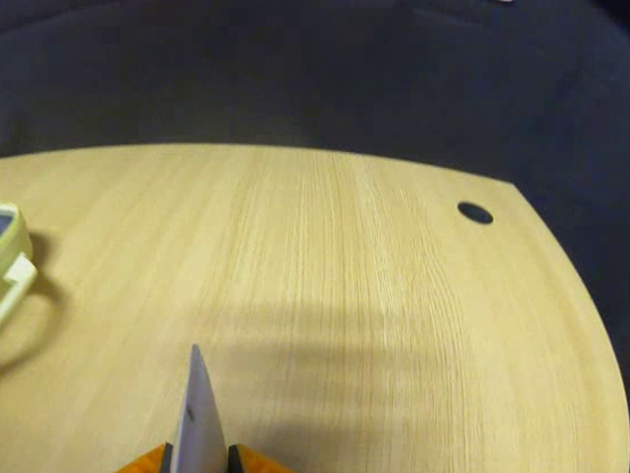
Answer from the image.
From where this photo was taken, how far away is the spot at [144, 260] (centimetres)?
Roughly 35 cm from the viewpoint.
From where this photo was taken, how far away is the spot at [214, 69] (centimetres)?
Roughly 48 cm from the viewpoint.
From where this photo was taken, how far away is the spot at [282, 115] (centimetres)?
Roughly 55 cm from the viewpoint.
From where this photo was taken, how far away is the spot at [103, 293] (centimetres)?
Roughly 31 cm from the viewpoint.
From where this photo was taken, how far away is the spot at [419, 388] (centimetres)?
Roughly 27 cm from the viewpoint.
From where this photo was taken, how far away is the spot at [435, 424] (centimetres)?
Roughly 24 cm from the viewpoint.
